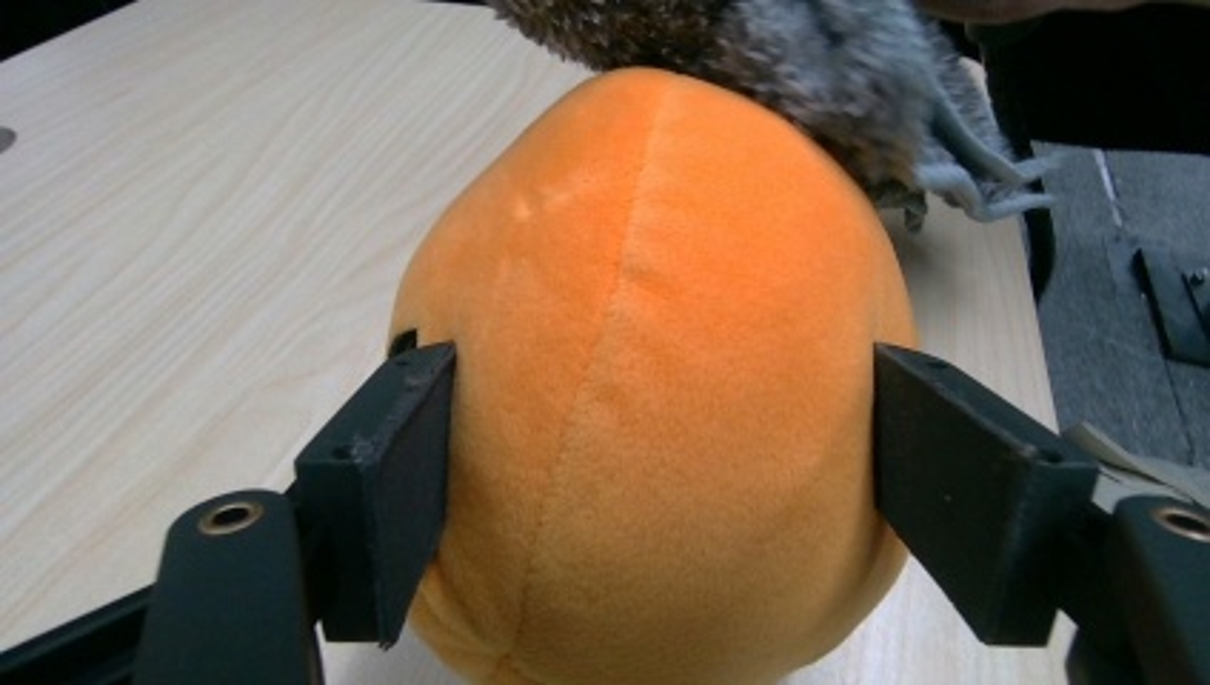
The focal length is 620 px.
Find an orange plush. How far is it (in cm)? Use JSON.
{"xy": [652, 278], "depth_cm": 7.9}
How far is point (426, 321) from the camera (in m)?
0.099
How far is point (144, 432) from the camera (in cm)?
19.8
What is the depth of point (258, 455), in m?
0.191
